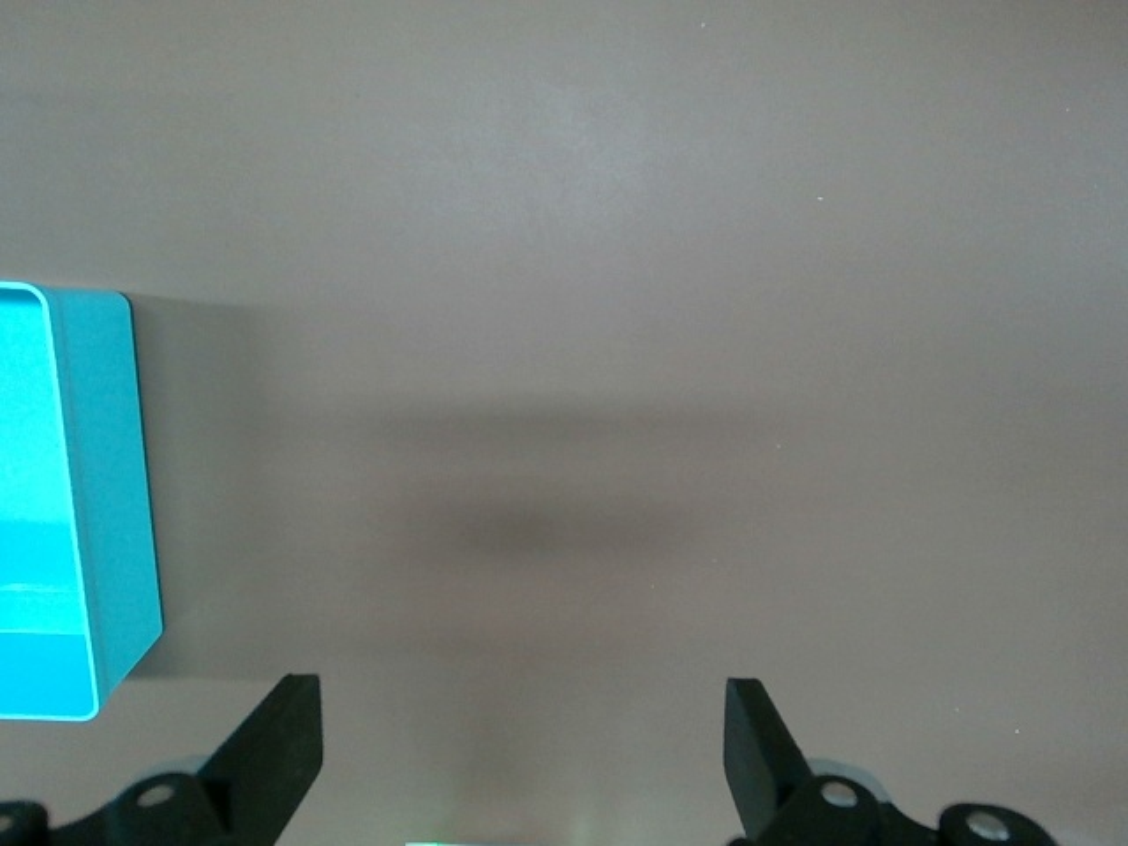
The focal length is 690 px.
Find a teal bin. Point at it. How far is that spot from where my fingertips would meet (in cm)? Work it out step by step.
Where the fingertips would meet: at (526, 688), depth ≈ 16.4 cm
Teal bin: at (92, 586), depth ≈ 49.6 cm
Forward = object depth − fingertip depth = 49.6 − 16.4 = 33.2 cm
Right of the fingertips ≈ -33.9 cm
Down from the fingertips ≈ 5.2 cm
Total distance = √(forward² + right² + down²) = √(33.2² + (-33.9)² + 5.2²) = 47.7 cm
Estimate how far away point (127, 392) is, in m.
0.530
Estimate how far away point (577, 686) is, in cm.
61.8
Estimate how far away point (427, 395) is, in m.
0.548
